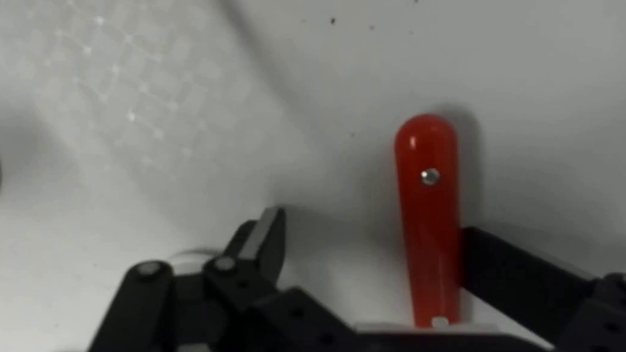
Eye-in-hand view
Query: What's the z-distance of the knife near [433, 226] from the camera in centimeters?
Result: 13.8
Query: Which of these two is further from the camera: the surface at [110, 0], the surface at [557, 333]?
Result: surface at [110, 0]
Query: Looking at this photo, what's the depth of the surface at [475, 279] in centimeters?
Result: 15.3
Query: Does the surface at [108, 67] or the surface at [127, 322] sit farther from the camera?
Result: surface at [108, 67]
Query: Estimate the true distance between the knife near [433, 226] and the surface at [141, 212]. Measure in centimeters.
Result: 10.6
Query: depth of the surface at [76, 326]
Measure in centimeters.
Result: 18.5
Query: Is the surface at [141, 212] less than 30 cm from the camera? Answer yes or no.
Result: Yes
